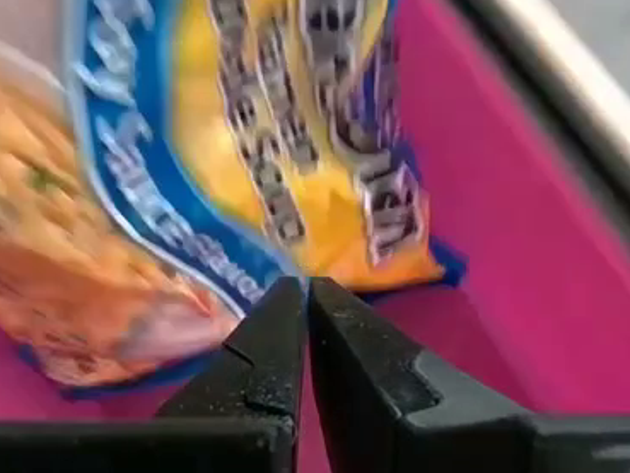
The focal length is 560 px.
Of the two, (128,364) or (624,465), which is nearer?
(624,465)

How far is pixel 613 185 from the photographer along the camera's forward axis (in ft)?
0.544

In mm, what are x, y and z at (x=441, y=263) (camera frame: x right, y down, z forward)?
(34, 7, 160)

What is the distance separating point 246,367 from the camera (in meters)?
0.070

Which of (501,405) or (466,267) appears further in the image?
(466,267)

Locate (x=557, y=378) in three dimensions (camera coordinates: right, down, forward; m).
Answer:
(0.065, 0.038, 0.159)

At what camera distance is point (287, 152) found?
4.69 inches

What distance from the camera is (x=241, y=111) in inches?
4.46

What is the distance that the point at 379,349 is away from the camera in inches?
3.03

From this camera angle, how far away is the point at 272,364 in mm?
72

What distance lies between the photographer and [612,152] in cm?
16.4

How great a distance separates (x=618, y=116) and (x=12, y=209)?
0.160 metres

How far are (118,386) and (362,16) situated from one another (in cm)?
10.3

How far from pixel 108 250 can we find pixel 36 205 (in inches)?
0.67

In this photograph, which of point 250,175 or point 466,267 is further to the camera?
point 466,267

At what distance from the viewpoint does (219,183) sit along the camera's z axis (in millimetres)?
117

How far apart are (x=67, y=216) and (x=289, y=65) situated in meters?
0.055
